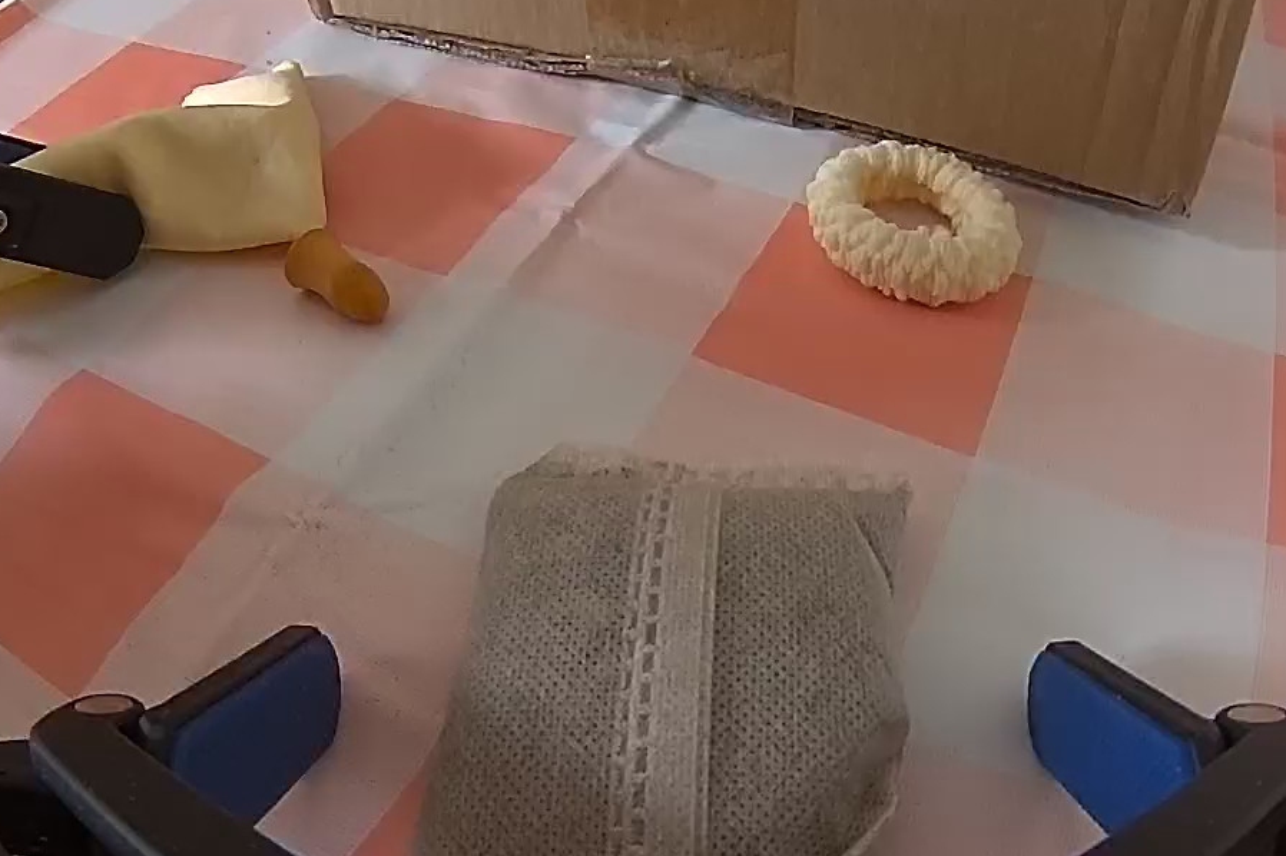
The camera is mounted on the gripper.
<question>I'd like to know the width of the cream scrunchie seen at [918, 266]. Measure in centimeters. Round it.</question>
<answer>Just about 5 cm.</answer>
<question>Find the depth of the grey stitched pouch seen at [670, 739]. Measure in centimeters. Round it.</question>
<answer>Roughly 13 cm.</answer>
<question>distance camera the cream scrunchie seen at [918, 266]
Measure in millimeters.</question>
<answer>Looks like 203 mm.</answer>
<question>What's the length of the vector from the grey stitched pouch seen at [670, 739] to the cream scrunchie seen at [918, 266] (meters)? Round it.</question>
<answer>~0.11 m</answer>
